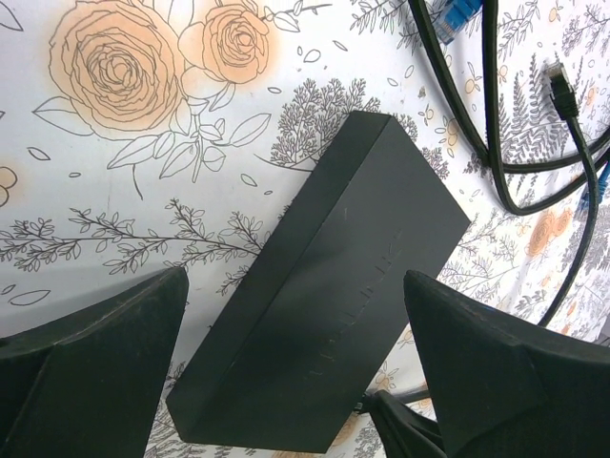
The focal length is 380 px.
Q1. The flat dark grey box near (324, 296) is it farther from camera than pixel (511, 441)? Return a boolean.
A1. true

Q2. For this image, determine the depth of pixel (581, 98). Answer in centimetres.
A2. That's 30 centimetres.

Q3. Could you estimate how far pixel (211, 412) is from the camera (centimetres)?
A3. About 15 centimetres.

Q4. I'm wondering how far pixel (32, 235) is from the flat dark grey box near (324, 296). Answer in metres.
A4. ~0.11 metres

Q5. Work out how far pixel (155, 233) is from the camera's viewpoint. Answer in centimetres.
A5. 14 centimetres or so.

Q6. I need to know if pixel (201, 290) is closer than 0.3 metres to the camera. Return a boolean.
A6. true

